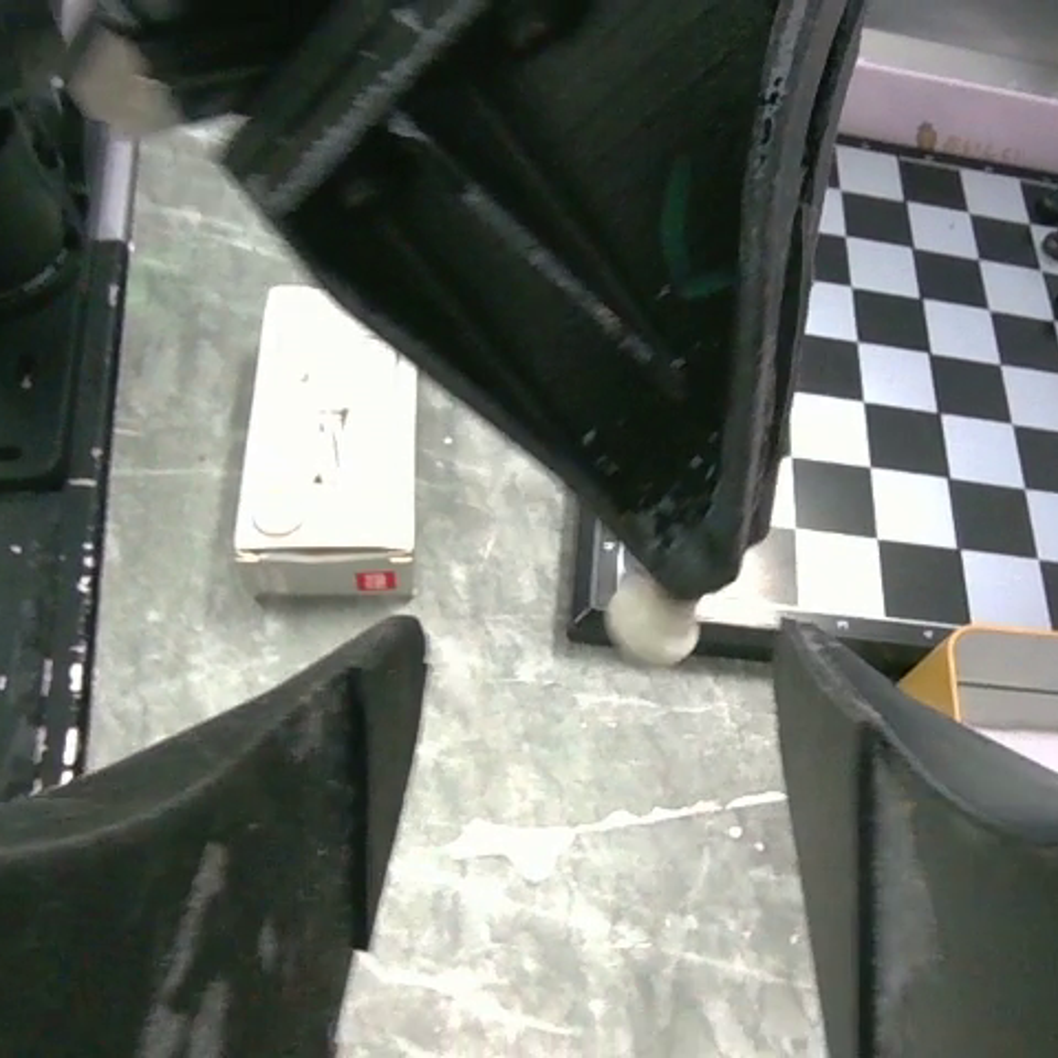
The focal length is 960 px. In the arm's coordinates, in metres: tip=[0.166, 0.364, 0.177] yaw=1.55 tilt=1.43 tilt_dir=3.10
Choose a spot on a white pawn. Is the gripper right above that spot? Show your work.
White pawn: at (653, 627)
Spot straight below the gripper: (516, 875)
Error right in the picture ≈ 0.008 m
Error up in the picture ≈ 0.001 m
Picture right, in the arm's axes = (cos(yaw), sin(yaw)) = (cos(1.55), sin(1.55)) = (0.021, 1.000)
Picture up, in the arm's axes = (-sin(yaw), cos(yaw)) = (-1.000, 0.021)
Move = error right × picture right + error up × picture up = 0.008 × (0.021, 1.000) + 0.001 × (-1.000, 0.021) = (-0.001, 0.008) m
New position = tip + move = (0.166, 0.364) + (-0.001, 0.008) = (0.165, 0.372) m
Length of the move = √((-0.001)² + 0.008²) = 0.008 m
Lined up (within 0.02 m)? 0.008 < 0.02, so yes
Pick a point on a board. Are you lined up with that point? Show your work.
Board: at (951, 516)
Spot straight below the gripper: (516, 875)
Error right in the picture ≈ 0.154 m
Error up in the picture ≈ 0.133 m
Picture right, in the arm's axes = (cos(yaw), sin(yaw)) = (cos(1.55), sin(1.55)) = (0.021, 1.000)
Picture up, in the arm's axes = (-sin(yaw), cos(yaw)) = (-1.000, 0.021)
Move = error right × picture right + error up × picture up = 0.154 × (0.021, 1.000) + 0.133 × (-1.000, 0.021) = (-0.130, 0.157) m
New position = tip + move = (0.166, 0.364) + (-0.130, 0.157) = (0.036, 0.521) m
Length of the move = √((-0.130)² + 0.157²) = 0.204 m
Lined up (within 0.02 m)? 0.204 ≥ 0.02, so no
